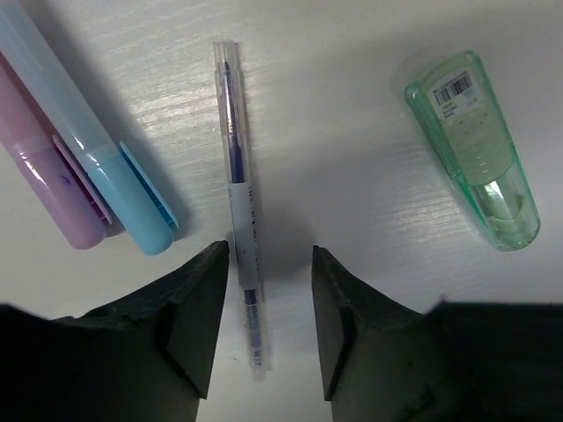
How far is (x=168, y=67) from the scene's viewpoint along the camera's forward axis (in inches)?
5.17

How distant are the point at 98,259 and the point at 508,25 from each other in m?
0.192

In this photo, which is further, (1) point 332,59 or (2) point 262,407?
(2) point 262,407

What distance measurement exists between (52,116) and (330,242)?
117 mm

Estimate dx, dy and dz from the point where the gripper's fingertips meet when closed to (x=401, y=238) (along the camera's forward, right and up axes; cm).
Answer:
(0.1, 5.8, 0.6)

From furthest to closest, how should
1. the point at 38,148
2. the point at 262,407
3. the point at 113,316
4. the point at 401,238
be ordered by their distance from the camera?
the point at 262,407 → the point at 401,238 → the point at 38,148 → the point at 113,316

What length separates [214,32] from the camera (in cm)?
12.7

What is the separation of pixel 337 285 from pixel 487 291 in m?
0.101

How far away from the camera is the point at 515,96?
0.433 ft

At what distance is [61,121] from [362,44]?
0.113 metres

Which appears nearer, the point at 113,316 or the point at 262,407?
the point at 113,316

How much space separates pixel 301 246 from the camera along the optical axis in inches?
6.00

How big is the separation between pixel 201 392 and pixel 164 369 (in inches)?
1.53

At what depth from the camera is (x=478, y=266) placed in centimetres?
15.4

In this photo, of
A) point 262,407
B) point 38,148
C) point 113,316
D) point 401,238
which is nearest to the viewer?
point 113,316

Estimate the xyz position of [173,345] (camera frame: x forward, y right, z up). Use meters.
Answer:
(0.079, -0.025, -0.030)

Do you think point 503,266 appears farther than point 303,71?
Yes

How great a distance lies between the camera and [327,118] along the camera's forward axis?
13.6 cm

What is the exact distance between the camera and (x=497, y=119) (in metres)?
0.124

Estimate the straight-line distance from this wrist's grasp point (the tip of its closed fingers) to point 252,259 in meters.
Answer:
0.008

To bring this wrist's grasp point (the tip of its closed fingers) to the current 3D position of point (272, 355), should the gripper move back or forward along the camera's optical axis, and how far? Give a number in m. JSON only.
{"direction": "forward", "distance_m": 0.021}

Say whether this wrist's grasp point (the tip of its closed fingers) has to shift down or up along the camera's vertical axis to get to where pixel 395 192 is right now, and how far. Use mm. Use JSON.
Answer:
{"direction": "up", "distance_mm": 26}

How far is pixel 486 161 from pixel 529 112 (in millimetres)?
29

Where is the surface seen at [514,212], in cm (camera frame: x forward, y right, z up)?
(13.6, 9.3, 0.1)

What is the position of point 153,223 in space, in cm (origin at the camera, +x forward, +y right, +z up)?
(13.3, -4.9, -0.4)

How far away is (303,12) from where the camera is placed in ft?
0.410

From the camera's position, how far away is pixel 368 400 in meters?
0.060
